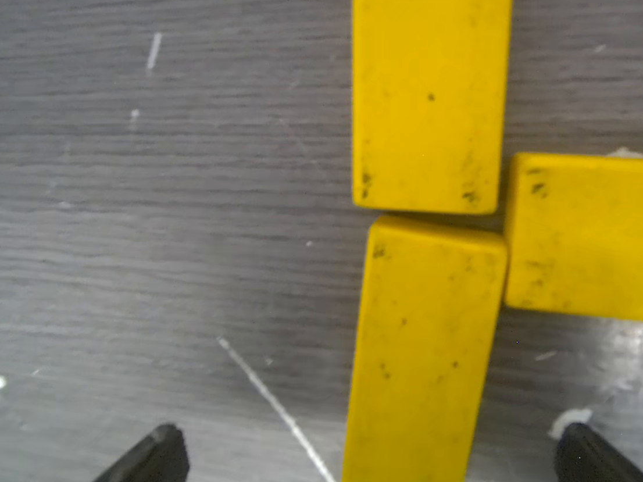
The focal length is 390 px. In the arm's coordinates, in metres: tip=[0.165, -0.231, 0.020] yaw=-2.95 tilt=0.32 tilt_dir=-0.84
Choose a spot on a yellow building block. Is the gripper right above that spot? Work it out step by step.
Yellow building block: pixel (432, 285)
Where the gripper would land: (360, 449)
Error right in the picture ~ 0.016 m
Error up in the picture ~ 0.042 m
Picture right, in the arm's axes = (cos(yaw), sin(yaw)) = (cos(-2.95), sin(-2.95)) = (-0.982, -0.190)
Picture up, in the arm's axes = (-sin(yaw), cos(yaw)) = (0.190, -0.982)
Move = error right * picture right + error up * picture up = 0.016 * (-0.982, -0.190) + 0.042 * (0.190, -0.982) = (-0.008, -0.044) m
New position = tip + move = (0.165, -0.231) + (-0.008, -0.044) = (0.157, -0.275) m
Length of the move = sqrt((-0.008)**2 + (-0.044)**2) = 0.045 m
Lined up (within 0.02 m)? 0.045 >= 0.02, so no
